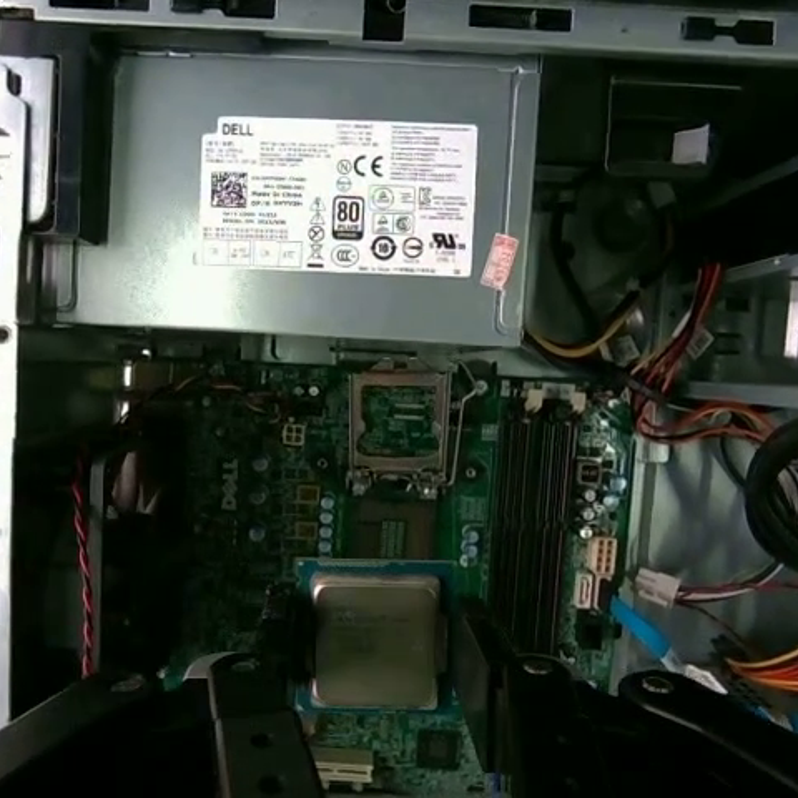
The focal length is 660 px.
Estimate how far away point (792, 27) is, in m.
0.173
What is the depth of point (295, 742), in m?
0.086
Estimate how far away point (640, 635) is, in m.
0.291
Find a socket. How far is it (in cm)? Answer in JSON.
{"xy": [401, 428], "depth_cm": 33.2}
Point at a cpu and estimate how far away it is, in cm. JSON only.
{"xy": [373, 642], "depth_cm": 15.6}
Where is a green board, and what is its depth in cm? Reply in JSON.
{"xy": [265, 499], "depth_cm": 33.2}
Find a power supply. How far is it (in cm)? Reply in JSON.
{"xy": [306, 201], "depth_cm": 18.6}
